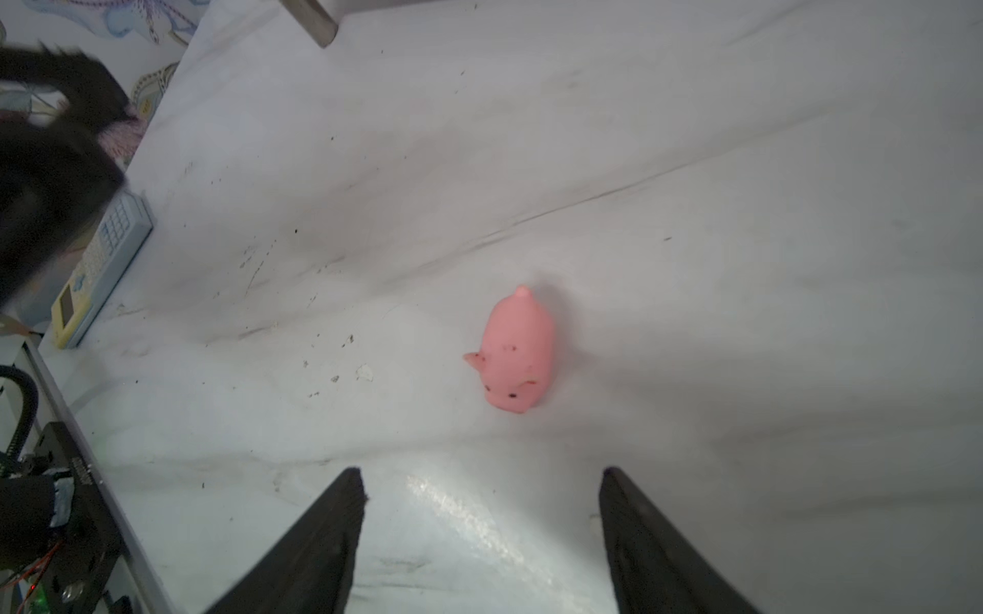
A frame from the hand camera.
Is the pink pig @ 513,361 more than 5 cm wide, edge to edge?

Nope

